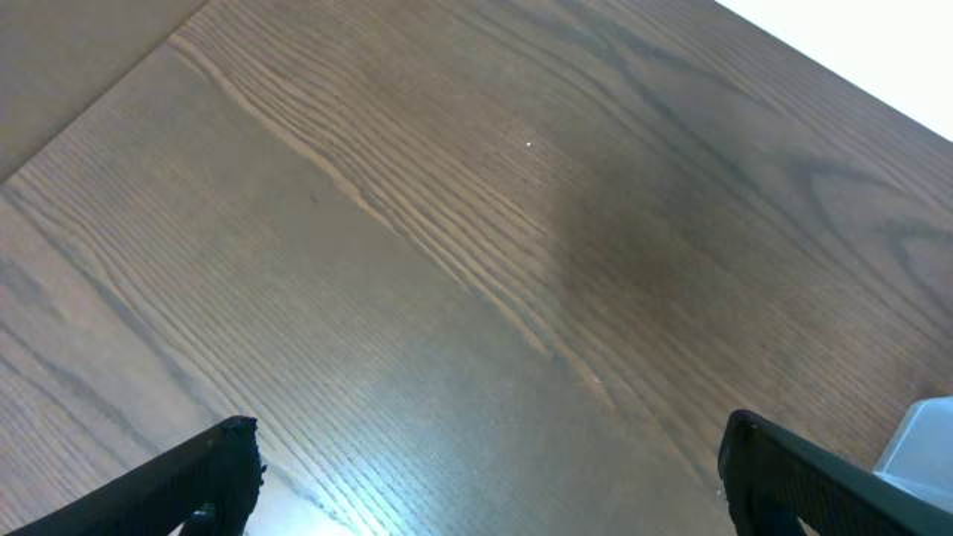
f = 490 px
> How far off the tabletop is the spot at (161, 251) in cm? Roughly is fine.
0
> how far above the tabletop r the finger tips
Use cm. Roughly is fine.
27
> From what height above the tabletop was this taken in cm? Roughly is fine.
37
